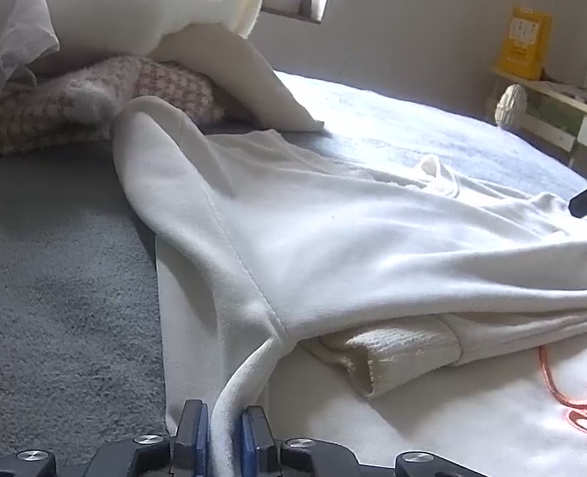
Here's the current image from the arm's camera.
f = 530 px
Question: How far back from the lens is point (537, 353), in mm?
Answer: 235mm.

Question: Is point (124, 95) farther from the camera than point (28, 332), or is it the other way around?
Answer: Point (124, 95).

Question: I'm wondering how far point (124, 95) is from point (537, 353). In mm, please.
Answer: 294mm.

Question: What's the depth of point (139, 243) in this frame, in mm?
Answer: 234mm.

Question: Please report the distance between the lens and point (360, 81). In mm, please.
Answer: 1782mm.

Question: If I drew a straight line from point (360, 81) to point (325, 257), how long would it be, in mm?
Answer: 1672mm.

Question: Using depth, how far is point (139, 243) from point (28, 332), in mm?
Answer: 80mm.

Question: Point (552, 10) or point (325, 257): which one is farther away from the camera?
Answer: Point (552, 10).

